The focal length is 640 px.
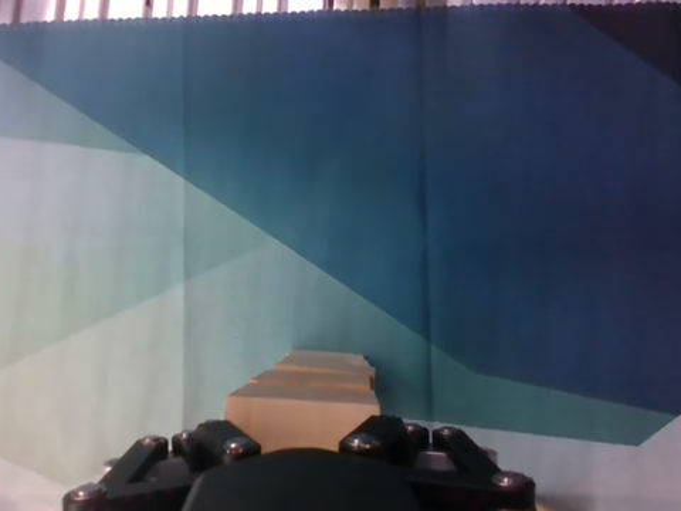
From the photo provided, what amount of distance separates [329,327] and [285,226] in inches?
3.65

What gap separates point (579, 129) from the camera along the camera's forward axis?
0.546m

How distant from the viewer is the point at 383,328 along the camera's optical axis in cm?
53.3

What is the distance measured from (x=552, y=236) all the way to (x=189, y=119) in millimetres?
322

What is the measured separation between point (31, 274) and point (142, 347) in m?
0.115

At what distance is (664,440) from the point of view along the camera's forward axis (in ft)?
1.720

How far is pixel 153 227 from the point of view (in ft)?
1.780

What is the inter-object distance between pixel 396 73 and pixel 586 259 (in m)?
0.221

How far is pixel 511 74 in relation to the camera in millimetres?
551

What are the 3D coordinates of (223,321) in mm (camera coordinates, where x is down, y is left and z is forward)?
(55, 98, 535)

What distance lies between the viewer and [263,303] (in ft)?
1.758

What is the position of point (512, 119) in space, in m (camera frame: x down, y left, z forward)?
(-0.114, -0.145, 0.547)

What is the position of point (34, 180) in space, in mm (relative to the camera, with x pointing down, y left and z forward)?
(-65, 266, 547)

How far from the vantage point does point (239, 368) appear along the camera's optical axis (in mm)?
531

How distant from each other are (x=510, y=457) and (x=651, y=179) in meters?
0.255

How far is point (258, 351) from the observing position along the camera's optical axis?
53.2 cm

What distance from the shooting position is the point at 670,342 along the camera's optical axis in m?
0.531

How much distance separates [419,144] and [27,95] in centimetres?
34.5
